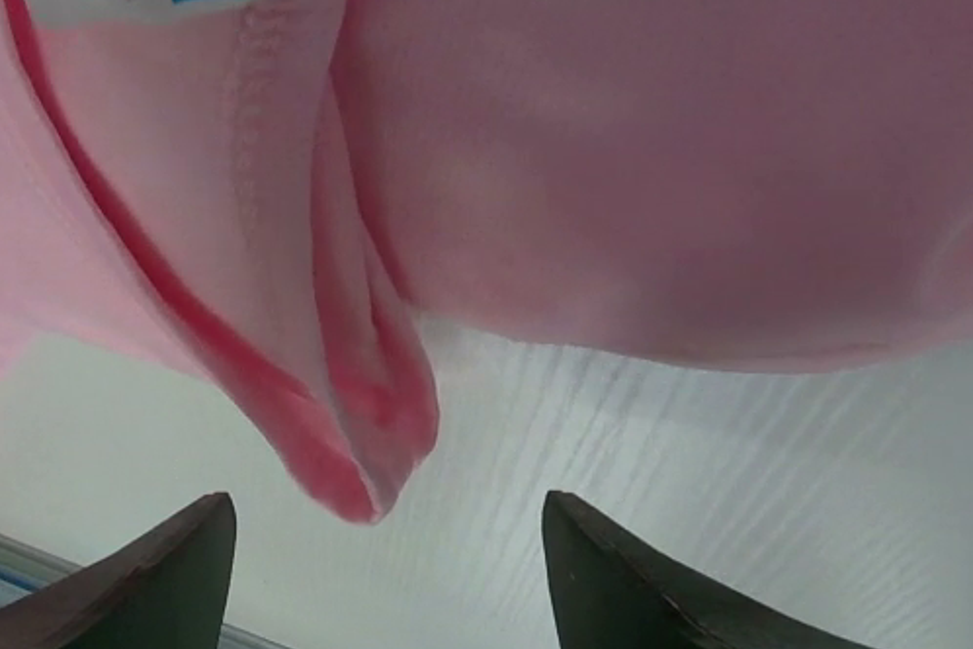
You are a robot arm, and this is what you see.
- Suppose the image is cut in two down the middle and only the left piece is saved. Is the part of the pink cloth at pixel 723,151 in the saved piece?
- No
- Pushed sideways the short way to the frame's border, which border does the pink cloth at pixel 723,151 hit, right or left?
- Right
